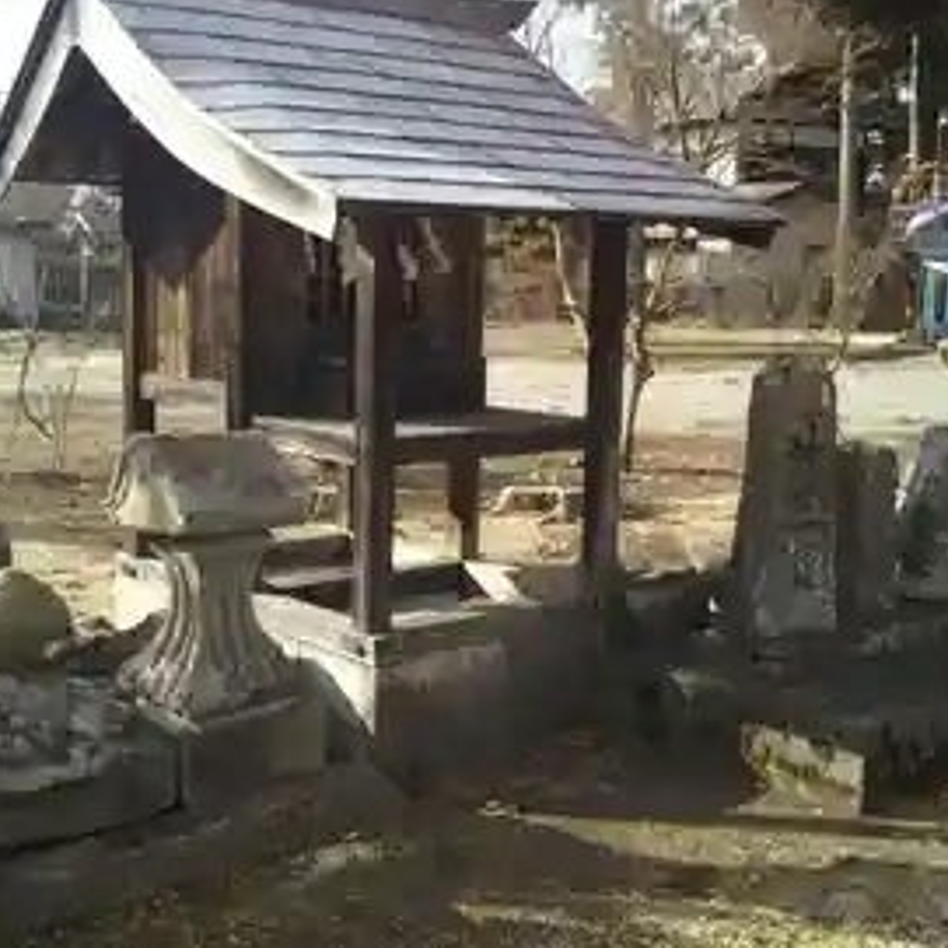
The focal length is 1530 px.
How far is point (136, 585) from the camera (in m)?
6.500
